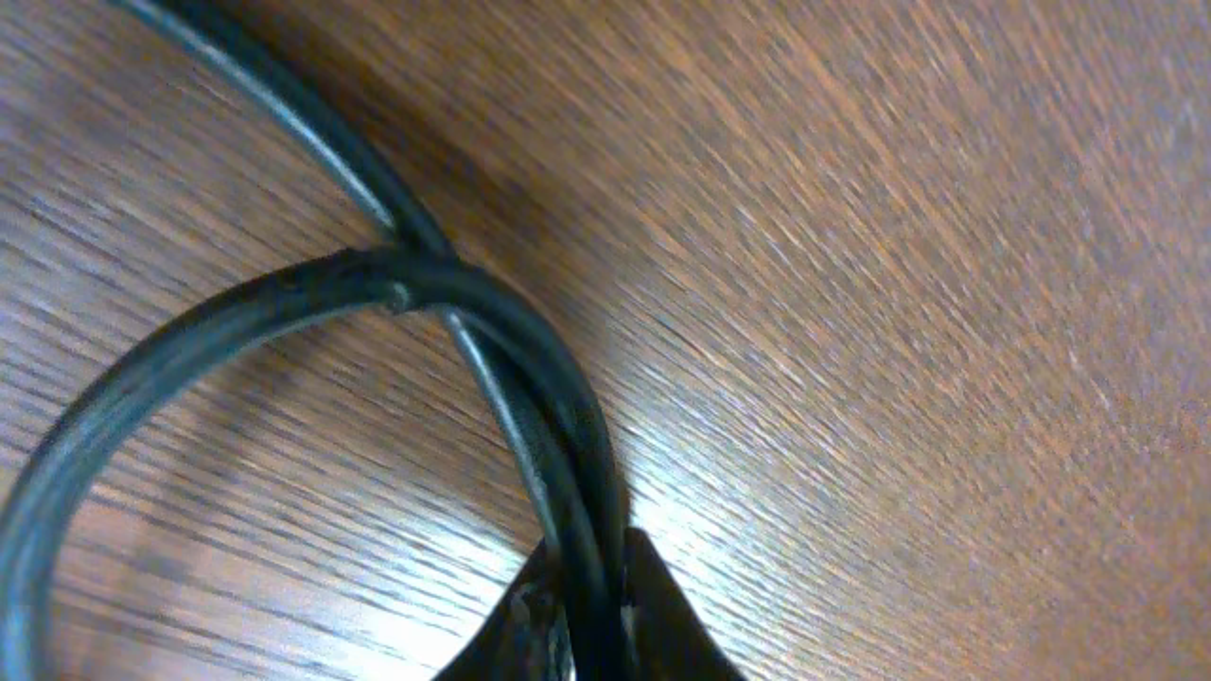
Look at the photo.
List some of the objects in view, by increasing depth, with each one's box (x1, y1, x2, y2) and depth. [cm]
1. black rubber cable: [112, 0, 626, 603], 6.1 cm
2. black rubber cable: [0, 248, 615, 681], 7.2 cm

